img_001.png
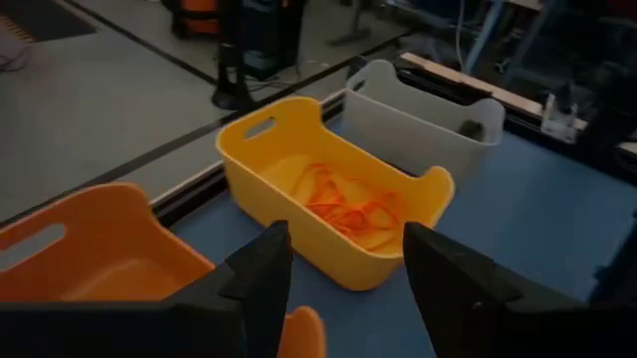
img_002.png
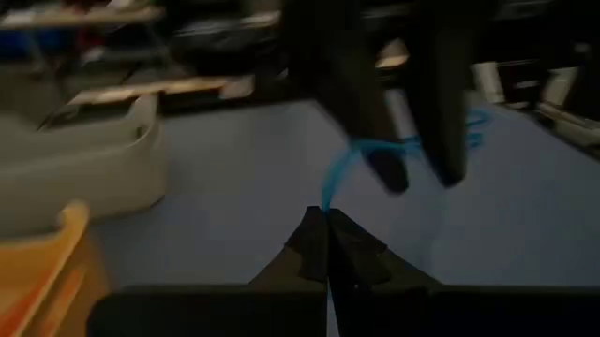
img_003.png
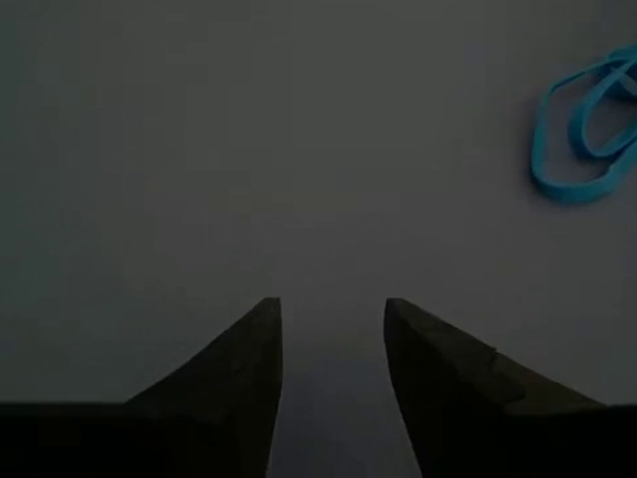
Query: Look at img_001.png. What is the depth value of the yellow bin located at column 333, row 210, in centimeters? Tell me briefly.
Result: Around 34.2 cm.
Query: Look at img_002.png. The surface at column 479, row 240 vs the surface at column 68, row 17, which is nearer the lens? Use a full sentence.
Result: The surface at column 479, row 240 is closer to the camera.
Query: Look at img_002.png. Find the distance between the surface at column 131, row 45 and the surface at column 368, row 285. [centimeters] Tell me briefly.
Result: ~315.7 cm
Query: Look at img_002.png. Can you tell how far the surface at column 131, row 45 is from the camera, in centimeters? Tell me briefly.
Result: Around 260.9 cm.
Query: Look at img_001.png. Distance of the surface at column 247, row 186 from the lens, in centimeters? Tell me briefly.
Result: I'd estimate 29.2 cm.
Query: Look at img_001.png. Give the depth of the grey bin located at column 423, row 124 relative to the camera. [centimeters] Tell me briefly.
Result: Roughly 37.3 cm from the viewpoint.
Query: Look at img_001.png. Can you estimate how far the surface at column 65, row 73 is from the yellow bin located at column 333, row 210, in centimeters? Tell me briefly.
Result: Approximately 244.1 cm.
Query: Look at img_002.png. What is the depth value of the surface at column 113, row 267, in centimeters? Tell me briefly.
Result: Roughly 27.2 cm.
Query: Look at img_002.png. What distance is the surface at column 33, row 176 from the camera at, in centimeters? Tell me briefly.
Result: Estimated at 27.0 cm.
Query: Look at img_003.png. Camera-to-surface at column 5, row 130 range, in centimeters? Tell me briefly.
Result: Around 15.9 cm.
